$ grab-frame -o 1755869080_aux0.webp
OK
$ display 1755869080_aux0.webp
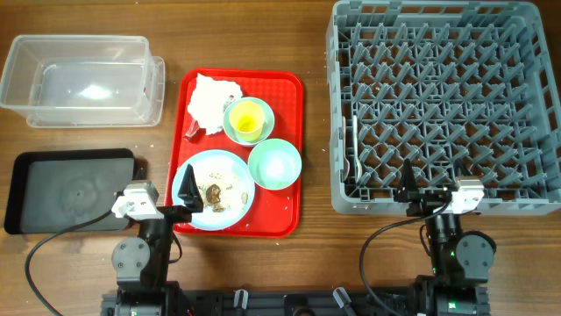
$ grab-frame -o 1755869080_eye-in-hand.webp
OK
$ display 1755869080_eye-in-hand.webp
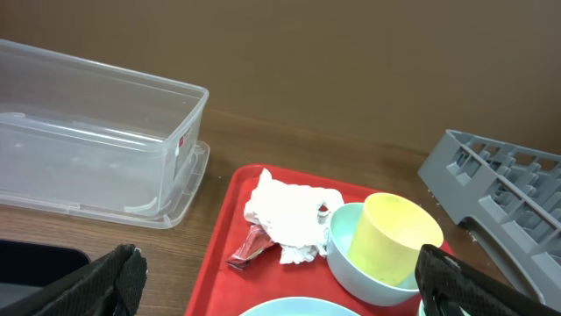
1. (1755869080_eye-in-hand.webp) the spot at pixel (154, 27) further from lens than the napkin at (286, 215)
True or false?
true
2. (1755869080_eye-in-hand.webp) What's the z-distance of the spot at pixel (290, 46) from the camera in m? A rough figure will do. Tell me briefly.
I'd say 0.55 m.
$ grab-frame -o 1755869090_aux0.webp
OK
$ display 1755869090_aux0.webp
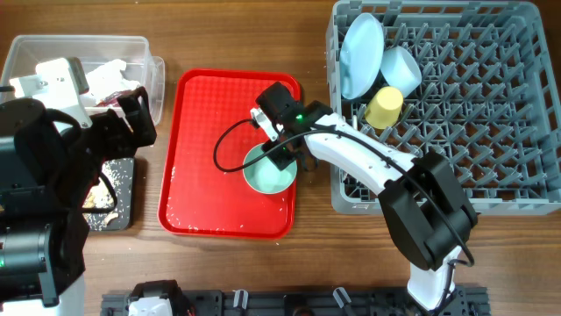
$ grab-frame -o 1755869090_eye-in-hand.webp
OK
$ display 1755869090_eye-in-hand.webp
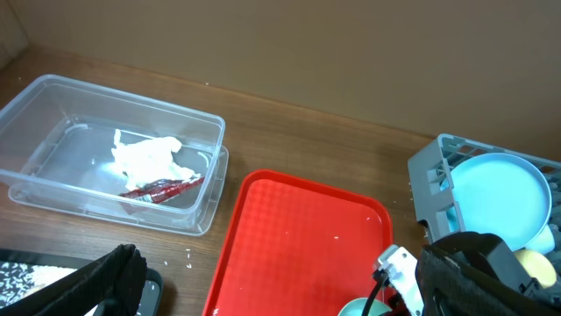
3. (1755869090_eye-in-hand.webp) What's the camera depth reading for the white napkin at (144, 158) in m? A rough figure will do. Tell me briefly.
Somewhere near 0.47 m.
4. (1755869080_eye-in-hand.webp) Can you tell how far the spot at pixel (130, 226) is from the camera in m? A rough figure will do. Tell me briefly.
About 0.30 m.
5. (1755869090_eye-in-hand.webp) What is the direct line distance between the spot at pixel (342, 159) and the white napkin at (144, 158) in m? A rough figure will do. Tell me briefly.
The distance is about 0.40 m.
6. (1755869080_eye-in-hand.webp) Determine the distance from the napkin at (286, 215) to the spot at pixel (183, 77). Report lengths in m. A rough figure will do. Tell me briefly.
Roughly 0.40 m.
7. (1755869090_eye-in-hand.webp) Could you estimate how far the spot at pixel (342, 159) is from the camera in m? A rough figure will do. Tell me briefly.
0.63 m, roughly.
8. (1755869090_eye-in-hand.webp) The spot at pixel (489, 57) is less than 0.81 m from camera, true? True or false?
true
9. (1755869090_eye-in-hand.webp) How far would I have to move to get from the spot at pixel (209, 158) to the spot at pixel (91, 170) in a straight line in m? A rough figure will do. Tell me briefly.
I'd say 0.20 m.
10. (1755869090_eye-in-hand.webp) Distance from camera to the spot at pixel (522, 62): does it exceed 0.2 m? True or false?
true
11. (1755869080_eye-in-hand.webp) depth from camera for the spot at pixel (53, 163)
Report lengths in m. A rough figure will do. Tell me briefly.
I'd estimate 0.26 m.
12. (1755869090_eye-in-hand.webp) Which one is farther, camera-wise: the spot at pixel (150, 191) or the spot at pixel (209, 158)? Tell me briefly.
The spot at pixel (209, 158), it's more distant.
